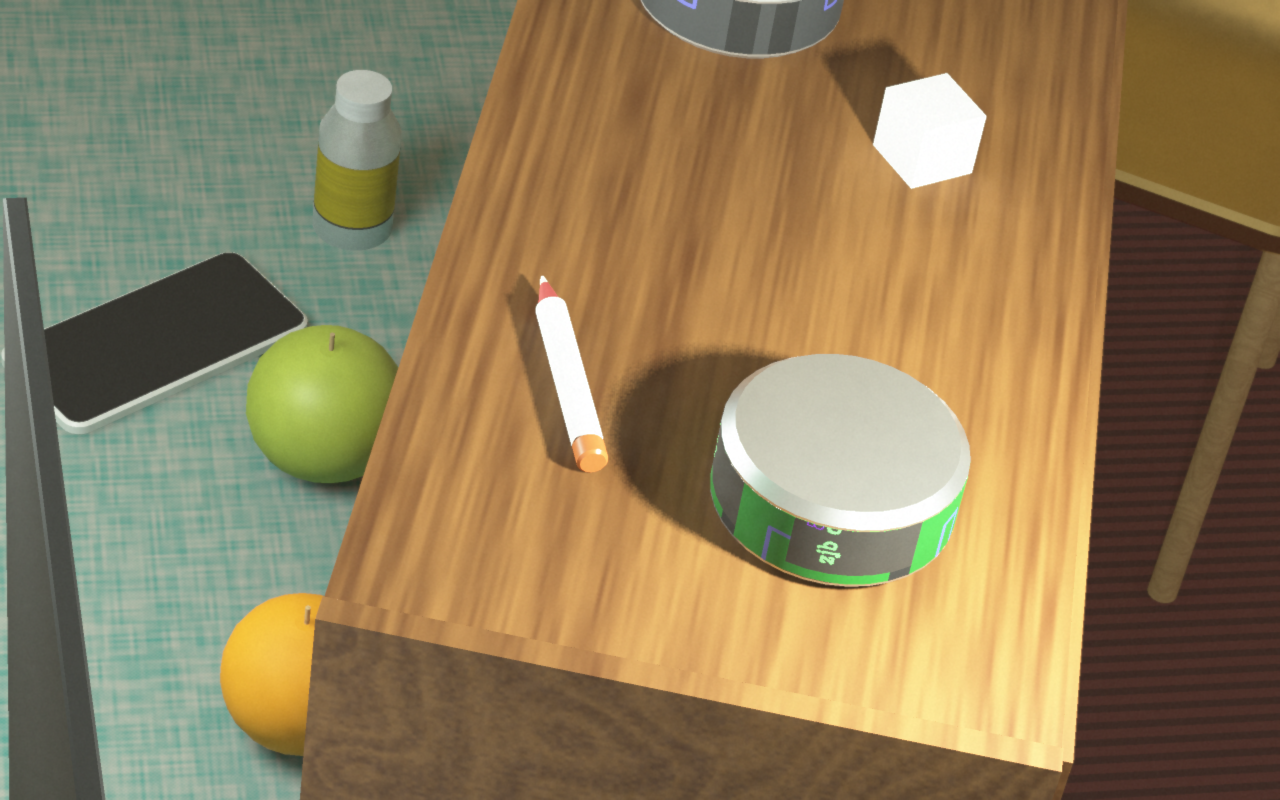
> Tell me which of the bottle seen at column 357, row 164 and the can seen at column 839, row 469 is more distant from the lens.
the bottle
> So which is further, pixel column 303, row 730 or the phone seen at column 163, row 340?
the phone seen at column 163, row 340
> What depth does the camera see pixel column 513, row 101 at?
approximately 1.23 metres
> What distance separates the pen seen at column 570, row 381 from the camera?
approximately 1.10 metres
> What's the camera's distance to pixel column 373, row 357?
approximately 1.59 metres
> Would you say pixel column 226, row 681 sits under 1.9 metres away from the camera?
yes
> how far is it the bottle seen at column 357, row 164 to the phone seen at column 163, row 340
approximately 0.14 metres
